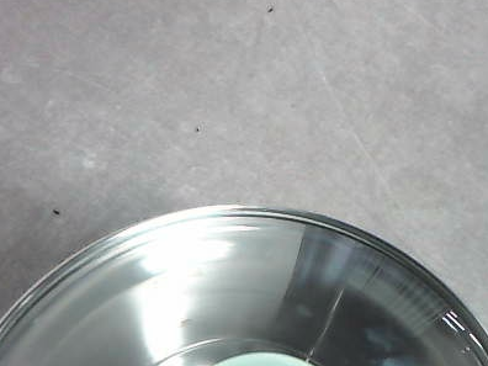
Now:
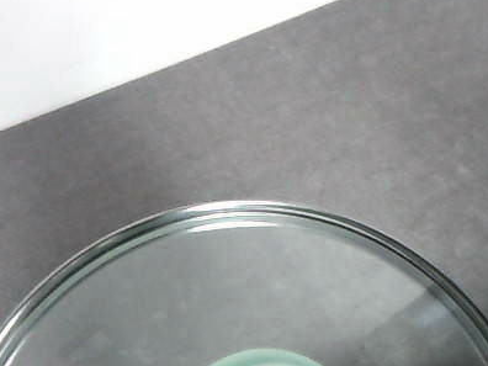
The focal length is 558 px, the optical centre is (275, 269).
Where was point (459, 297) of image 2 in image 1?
moved
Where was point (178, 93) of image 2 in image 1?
out of view
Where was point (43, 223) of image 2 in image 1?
out of view
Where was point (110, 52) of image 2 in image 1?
out of view
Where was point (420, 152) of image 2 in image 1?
out of view
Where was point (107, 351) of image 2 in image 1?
out of view
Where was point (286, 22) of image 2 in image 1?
out of view
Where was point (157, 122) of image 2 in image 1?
out of view
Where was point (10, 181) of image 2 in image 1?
out of view
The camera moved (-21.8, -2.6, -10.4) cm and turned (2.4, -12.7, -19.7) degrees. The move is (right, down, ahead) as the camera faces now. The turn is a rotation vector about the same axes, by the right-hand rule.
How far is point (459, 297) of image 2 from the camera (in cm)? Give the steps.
Same point in image 1: it moved, so can't triangulate
Depth by eye ≈ 17.1 cm
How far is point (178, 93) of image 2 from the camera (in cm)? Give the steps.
Same point in image 1: out of view, so can't triangulate
Depth by eye ≈ 49.3 cm
